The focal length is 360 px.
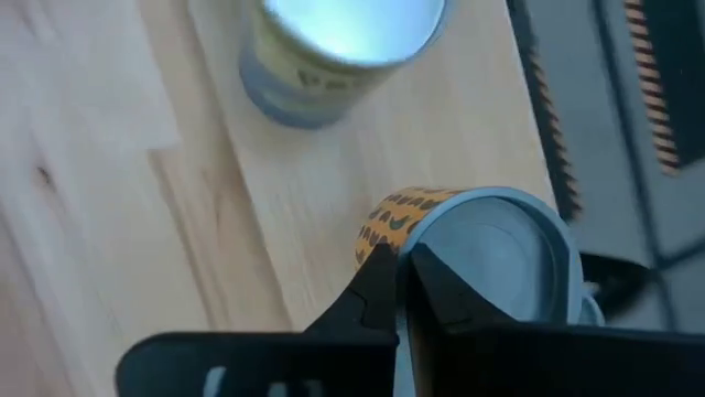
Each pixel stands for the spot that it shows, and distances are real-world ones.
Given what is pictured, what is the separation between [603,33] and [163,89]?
187.5cm

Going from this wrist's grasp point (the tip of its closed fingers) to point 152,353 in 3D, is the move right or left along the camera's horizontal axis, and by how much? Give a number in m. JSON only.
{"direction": "left", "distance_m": 0.030}

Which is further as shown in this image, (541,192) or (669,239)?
(669,239)

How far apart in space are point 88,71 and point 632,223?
1.940 meters

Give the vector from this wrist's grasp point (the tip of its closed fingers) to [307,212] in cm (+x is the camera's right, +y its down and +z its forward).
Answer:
(-3.7, -1.2, 9.1)

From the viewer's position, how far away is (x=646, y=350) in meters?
0.034

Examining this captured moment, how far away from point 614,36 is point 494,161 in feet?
5.890

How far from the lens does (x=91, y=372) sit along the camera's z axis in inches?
7.97

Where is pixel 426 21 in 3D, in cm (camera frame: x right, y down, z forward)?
(2.3, -5.9, 11.6)

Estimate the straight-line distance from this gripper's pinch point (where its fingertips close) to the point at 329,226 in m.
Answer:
0.098

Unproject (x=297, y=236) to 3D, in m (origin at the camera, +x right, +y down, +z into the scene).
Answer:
(-0.032, 0.019, 0.198)

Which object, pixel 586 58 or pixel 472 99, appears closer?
pixel 472 99

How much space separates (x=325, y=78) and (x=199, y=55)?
0.473 feet

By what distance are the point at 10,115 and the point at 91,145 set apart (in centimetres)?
3.9

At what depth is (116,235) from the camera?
208 mm

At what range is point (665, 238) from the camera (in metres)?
1.632

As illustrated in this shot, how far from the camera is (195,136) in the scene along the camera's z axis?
222 millimetres

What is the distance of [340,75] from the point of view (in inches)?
4.62

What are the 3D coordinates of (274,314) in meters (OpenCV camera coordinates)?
(-0.054, 0.076, 0.238)

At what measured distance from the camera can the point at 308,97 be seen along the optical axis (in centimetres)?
14.4

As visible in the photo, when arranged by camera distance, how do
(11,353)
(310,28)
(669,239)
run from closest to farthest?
(310,28) → (11,353) → (669,239)

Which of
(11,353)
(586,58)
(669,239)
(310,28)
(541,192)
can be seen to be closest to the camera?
(310,28)

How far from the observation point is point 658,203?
1619 mm

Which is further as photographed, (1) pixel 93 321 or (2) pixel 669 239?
(2) pixel 669 239

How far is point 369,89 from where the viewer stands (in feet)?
0.479

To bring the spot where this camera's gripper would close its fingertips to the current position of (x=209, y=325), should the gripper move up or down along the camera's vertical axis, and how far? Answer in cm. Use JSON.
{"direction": "down", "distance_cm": 6.0}

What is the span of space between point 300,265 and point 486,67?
178 millimetres
